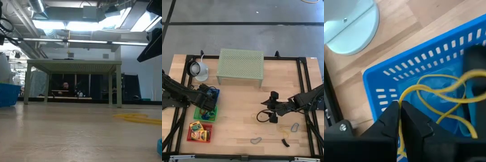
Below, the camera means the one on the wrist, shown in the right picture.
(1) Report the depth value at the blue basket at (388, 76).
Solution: The range from the camera to the blue basket at (388, 76) is 0.164 meters.
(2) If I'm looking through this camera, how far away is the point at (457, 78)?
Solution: The camera sees the point at (457, 78) at a depth of 0.171 meters.
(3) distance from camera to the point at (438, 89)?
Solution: Measured from the camera, the point at (438, 89) is 0.177 meters away.
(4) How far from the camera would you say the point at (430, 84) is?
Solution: The z-distance from the camera to the point at (430, 84) is 0.180 meters.
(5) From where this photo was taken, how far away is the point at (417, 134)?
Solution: From the viewpoint of this photo, the point at (417, 134) is 0.067 meters away.
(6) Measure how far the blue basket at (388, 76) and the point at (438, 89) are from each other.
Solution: distance from the blue basket at (388, 76) to the point at (438, 89) is roughly 0.060 meters
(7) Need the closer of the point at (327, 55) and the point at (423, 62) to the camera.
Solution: Comparing the point at (327, 55) and the point at (423, 62), the smaller distance from the camera belongs to the point at (423, 62).
